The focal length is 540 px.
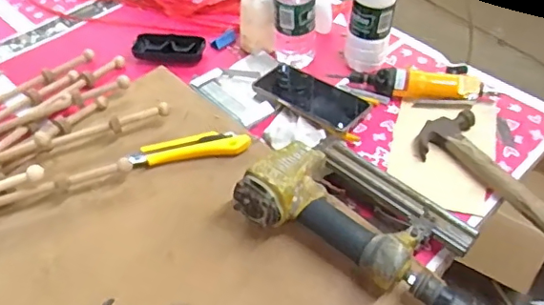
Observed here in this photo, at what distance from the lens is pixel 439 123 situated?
0.685m

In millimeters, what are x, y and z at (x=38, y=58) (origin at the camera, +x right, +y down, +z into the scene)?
(-364, -147, 838)

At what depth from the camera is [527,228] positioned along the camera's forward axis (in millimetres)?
1130

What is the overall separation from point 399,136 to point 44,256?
45.3 cm

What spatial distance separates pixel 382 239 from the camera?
1.775ft

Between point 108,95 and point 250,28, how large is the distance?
0.229 meters

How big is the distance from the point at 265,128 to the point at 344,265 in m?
0.230

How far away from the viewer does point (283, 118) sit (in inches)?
28.71

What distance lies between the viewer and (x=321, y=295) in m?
0.553

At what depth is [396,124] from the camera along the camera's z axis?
72.2 cm

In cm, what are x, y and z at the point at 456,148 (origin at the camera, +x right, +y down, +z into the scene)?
(23.0, -0.5, 67.0)

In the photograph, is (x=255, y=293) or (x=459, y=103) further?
(x=459, y=103)

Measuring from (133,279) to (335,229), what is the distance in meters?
0.220

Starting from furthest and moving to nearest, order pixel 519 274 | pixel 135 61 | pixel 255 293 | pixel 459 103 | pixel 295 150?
1. pixel 519 274
2. pixel 135 61
3. pixel 459 103
4. pixel 295 150
5. pixel 255 293

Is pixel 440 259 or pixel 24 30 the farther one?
pixel 24 30

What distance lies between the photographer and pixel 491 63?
56.94 inches

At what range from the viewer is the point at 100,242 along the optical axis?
1.960ft

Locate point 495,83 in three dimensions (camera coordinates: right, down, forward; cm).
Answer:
(30.5, -9.4, 73.2)

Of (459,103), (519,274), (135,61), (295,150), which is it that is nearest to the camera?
(295,150)

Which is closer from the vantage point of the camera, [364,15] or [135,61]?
[364,15]

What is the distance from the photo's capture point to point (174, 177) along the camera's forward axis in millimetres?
655

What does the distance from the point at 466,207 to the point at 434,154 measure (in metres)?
0.084

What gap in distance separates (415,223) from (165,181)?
0.972 ft
